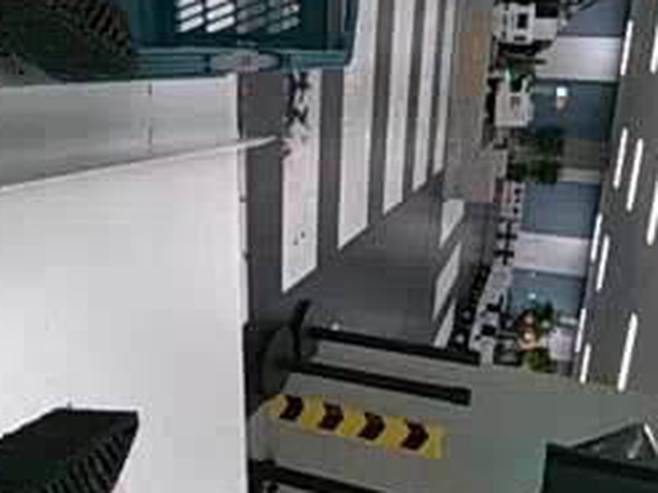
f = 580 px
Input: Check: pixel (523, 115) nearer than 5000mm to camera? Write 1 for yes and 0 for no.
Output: 0
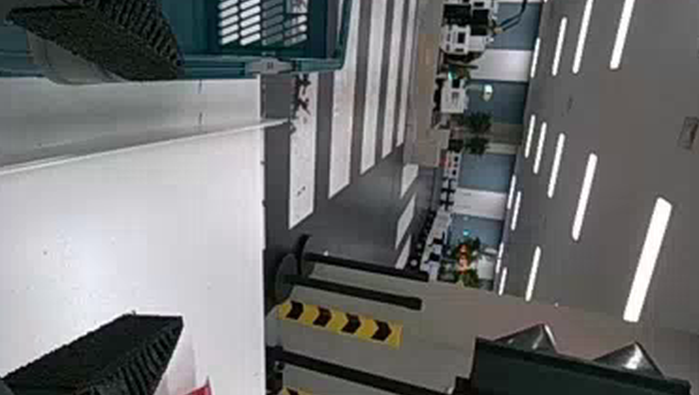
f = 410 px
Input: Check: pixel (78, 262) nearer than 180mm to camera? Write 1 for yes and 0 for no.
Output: 0
